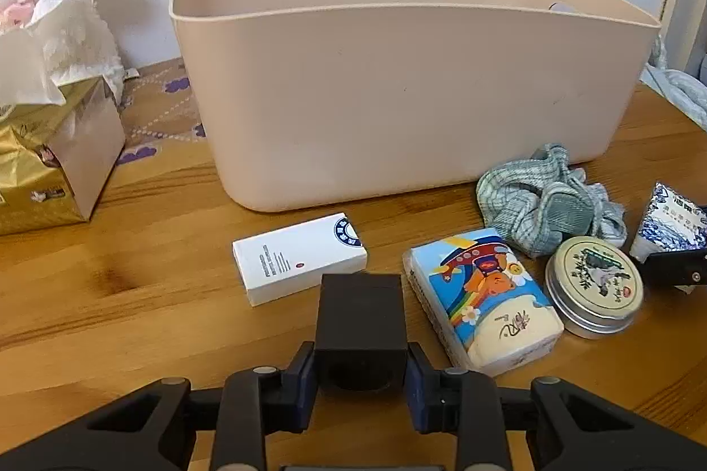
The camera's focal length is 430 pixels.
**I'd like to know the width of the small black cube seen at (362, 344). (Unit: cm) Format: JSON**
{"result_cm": 3.0}

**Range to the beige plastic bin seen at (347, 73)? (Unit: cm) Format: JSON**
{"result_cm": 16.6}

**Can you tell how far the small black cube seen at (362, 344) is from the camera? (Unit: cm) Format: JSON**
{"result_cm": 13.6}

